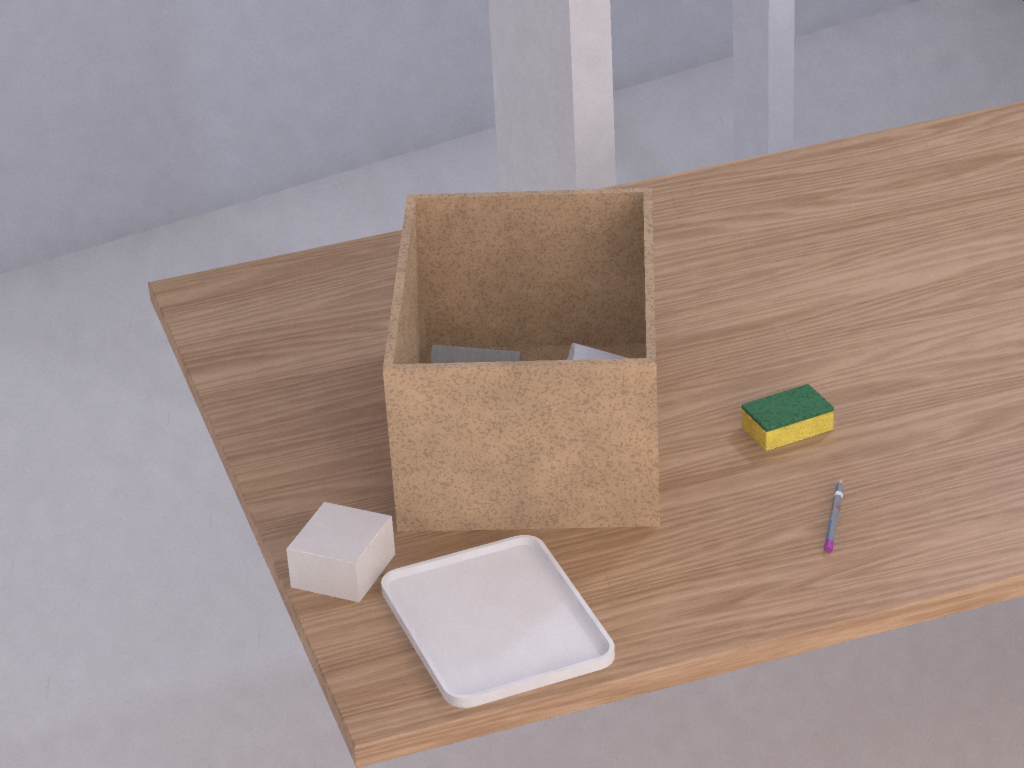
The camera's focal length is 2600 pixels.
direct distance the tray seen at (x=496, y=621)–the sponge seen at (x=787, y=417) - 0.48 m
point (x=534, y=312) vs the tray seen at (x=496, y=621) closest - the tray seen at (x=496, y=621)
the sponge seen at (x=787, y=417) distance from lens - 3.08 m
